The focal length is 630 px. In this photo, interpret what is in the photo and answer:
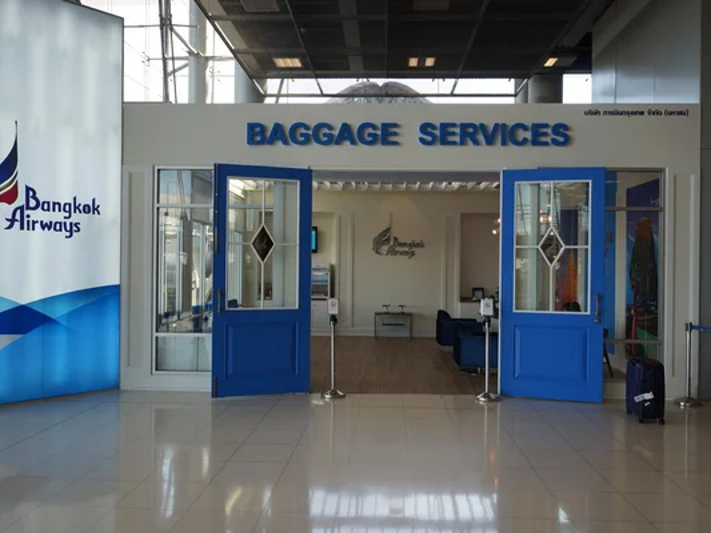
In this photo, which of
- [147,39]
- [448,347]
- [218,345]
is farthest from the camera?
[448,347]

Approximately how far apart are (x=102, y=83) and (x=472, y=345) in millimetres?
5599

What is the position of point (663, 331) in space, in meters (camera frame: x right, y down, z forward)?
(3.46, 0.73, 6.95)

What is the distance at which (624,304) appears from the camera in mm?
7215

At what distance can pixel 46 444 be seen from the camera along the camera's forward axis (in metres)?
5.11

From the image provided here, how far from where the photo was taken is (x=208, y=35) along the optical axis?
1015cm

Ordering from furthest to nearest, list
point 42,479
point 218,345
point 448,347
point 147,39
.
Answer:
1. point 448,347
2. point 147,39
3. point 218,345
4. point 42,479

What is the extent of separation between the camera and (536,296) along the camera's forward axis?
22.8ft

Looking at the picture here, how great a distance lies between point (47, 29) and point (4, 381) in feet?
12.0

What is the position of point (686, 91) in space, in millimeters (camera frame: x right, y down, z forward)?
(3736, -1980, 6996)

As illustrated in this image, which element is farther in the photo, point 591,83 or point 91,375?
point 591,83

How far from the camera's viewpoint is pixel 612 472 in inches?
176

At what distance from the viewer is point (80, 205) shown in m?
6.88

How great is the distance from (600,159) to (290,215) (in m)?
3.57

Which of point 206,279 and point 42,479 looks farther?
point 206,279

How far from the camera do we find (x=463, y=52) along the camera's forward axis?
10123mm

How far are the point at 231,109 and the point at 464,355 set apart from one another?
4396 millimetres

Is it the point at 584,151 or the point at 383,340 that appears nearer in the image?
the point at 584,151

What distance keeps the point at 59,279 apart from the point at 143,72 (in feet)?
12.0

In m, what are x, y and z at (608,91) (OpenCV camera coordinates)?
(3.79, -2.62, 9.29)

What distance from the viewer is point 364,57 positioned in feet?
34.8

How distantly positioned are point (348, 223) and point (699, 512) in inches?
408

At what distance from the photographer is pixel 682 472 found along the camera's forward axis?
176 inches
